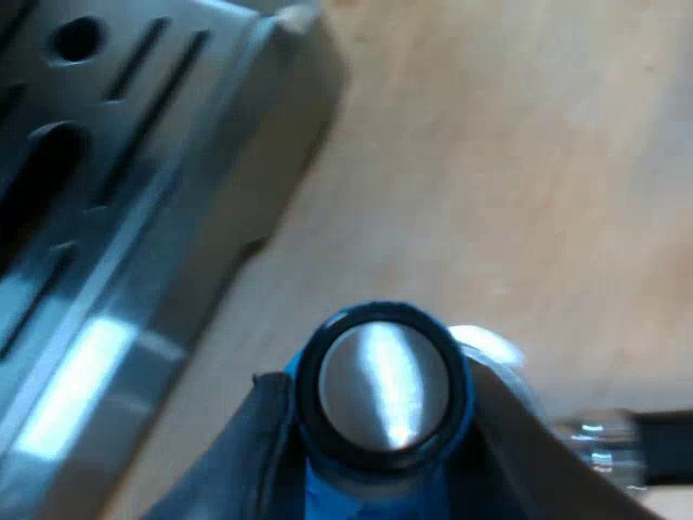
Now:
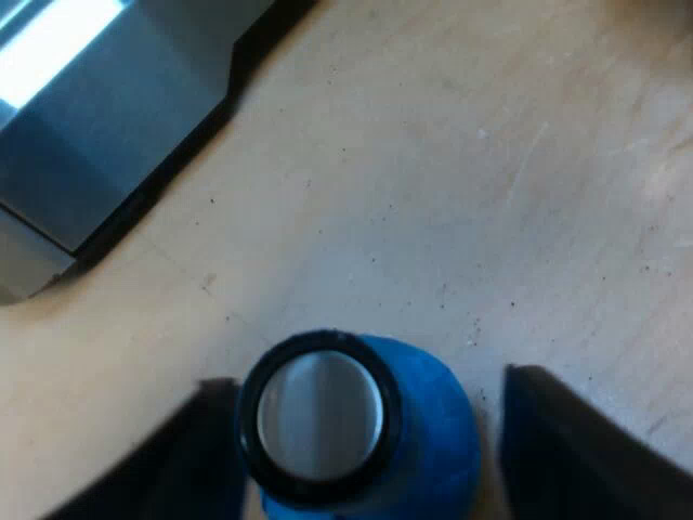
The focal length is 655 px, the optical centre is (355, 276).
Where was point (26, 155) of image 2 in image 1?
out of view
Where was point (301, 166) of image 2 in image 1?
out of view
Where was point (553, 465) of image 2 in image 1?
on the gripper
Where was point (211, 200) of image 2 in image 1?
out of view
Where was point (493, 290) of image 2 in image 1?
out of view
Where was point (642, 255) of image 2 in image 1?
out of view
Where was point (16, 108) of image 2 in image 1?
out of view
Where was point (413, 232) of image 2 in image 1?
out of view
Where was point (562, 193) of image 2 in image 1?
out of view
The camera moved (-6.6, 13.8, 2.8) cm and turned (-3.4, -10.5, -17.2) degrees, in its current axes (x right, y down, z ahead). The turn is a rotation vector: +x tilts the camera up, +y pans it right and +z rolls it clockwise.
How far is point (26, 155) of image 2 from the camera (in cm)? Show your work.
Match in image 1: out of view, so can't triangulate
Estimated depth: about 14.2 cm
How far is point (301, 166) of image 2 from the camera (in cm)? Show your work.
Match in image 1: out of view, so can't triangulate
Estimated depth: about 18.4 cm
